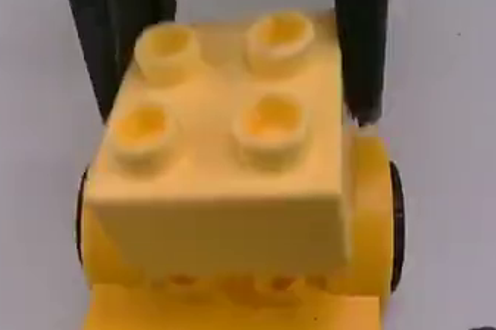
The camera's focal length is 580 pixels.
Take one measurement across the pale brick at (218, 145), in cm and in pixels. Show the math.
Real size ~ 4.3 cm
Endpoints: (215, 23), (222, 274)
Apparent size = sqrt((222 - 215)**2 + (274 - 23)**2) = 251 px
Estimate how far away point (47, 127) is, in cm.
16.0
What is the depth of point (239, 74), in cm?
8.9
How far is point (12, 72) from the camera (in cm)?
17.5
